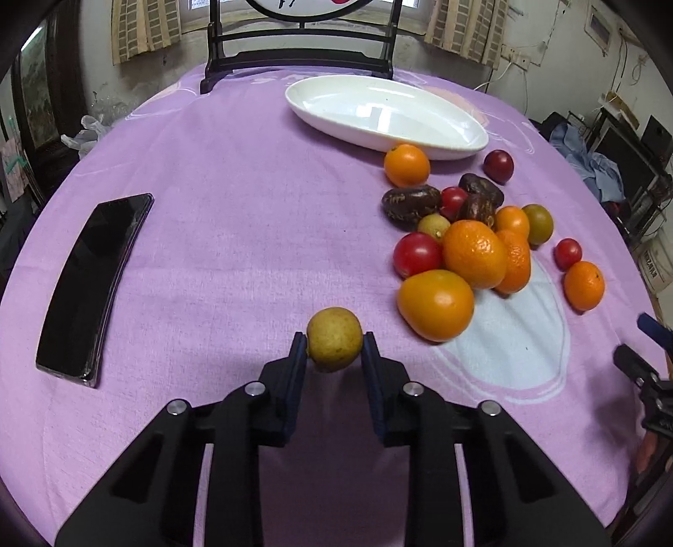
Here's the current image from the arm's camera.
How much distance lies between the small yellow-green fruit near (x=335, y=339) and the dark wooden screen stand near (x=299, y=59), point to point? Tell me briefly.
Around 0.522m, point to point.
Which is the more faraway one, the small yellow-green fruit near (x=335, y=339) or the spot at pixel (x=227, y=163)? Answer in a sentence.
The spot at pixel (x=227, y=163) is further away.
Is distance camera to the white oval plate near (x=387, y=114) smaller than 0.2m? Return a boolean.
false
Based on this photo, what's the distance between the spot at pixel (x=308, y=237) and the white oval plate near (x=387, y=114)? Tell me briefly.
Somewhere around 0.249m.
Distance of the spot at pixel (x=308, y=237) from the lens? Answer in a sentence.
It's about 0.166m away.
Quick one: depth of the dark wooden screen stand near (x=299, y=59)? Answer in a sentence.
It's roughly 0.367m from the lens.
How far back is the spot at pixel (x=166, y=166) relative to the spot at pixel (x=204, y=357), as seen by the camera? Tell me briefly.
0.080m farther.
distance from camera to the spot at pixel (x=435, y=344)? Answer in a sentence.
The spot at pixel (x=435, y=344) sits about 0.133m away.
